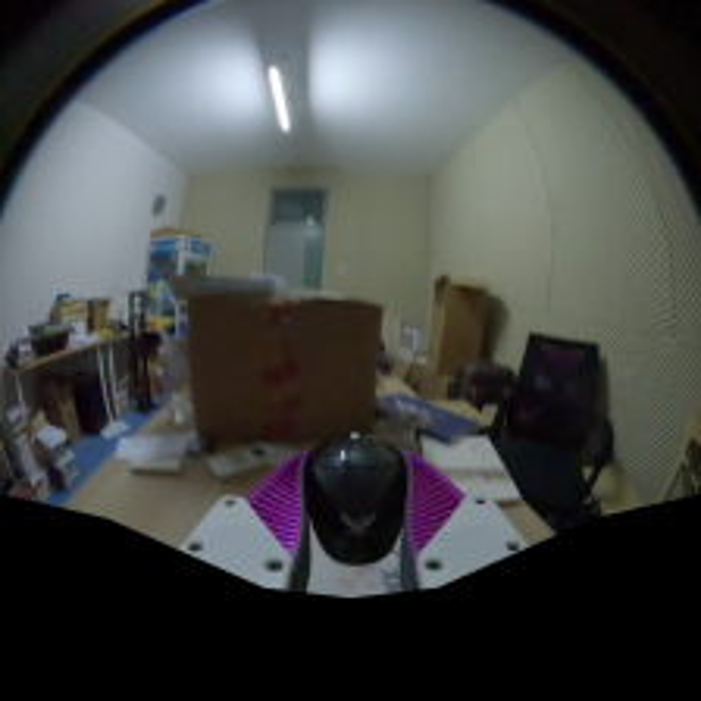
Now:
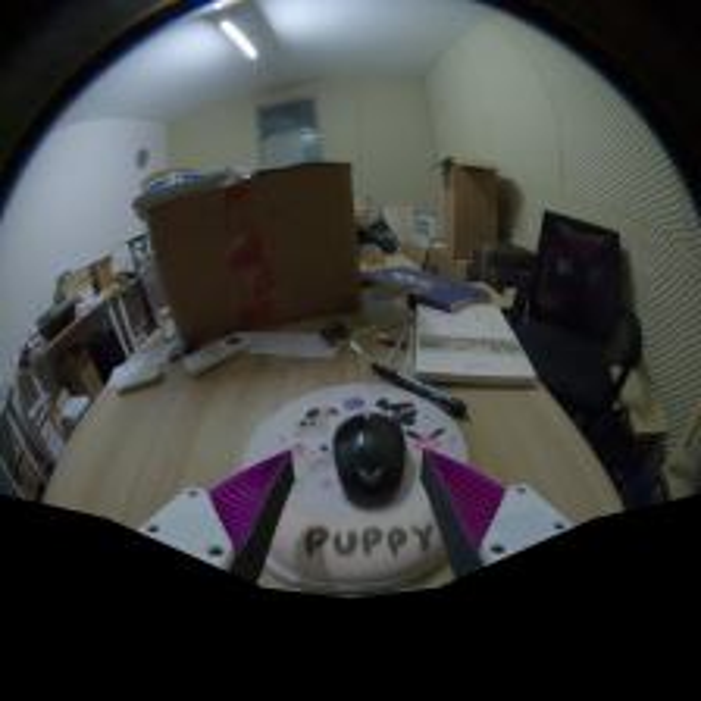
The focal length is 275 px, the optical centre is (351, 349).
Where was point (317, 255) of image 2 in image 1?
[343, 385]
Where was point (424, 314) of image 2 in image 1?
[427, 446]
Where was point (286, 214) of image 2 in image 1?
[322, 345]
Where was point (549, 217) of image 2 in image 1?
[533, 339]
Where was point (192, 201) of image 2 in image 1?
[236, 308]
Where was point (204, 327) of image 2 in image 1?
[225, 429]
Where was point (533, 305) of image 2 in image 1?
[511, 421]
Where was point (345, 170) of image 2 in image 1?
[378, 313]
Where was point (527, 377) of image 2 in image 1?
[513, 497]
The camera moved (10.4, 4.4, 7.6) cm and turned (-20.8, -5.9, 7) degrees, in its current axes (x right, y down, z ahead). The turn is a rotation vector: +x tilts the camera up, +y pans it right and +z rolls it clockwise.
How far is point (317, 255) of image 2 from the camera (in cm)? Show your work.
In image 1: (343, 385)
Lens distortion: small
Corrected for the turn = (343, 385) rotated by (20.8, 5.9, -7) degrees = (370, 283)
Parallax in x = 370 - 317 = 53 px
Pixels from centre = 370 - 351 = 19 px
Depth = (focal length * move right - pixels from centre * move ahead) / parallax = (275 * 10.4 - 19 * 7.6) / 53 = (2860 - 144.4) / 53 = 2715.6 / 53 = 51.2 cm
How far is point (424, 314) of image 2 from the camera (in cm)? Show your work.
In image 1: (427, 446)
Lens distortion: too large to triangulate
Depth by eye ~ 50.3 cm
